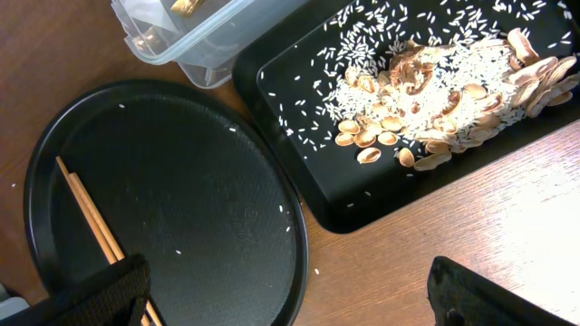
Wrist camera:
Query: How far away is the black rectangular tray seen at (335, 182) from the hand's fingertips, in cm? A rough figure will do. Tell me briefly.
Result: It measures 21 cm.
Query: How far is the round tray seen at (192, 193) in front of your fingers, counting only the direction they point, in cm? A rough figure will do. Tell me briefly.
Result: About 21 cm along the axis.
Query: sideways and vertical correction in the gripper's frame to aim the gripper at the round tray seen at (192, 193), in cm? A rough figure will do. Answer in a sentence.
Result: It's 11 cm to the left and 10 cm down in the gripper's frame.
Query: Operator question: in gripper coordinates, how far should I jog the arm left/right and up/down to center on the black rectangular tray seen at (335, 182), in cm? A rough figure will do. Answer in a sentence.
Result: It's 5 cm to the right and 7 cm down in the gripper's frame.
